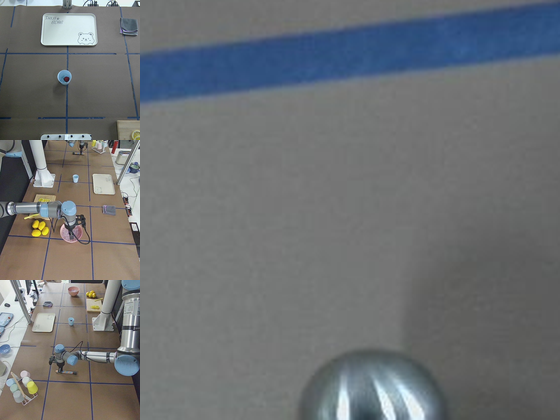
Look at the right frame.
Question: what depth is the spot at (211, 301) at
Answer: That's 18.2 centimetres.

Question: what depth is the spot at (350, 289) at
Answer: That's 17.7 centimetres.

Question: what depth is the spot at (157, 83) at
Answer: That's 18.4 centimetres.

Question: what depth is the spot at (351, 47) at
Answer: That's 17.8 centimetres.

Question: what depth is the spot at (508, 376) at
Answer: That's 17.2 centimetres.

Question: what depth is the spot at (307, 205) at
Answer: That's 17.9 centimetres.

